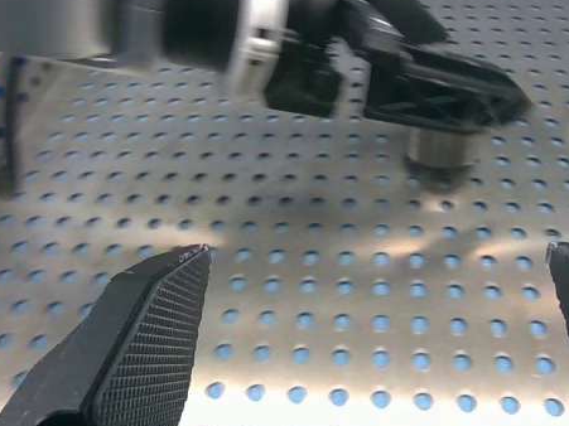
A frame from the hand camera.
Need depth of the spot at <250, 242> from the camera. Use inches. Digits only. 9.3
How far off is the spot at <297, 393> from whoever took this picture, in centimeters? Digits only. 19.0
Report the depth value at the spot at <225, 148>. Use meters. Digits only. 0.279
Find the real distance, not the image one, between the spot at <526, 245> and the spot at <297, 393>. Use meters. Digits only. 0.122
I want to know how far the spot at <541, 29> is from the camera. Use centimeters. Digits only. 32.6
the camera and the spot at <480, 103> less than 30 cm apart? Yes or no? Yes.
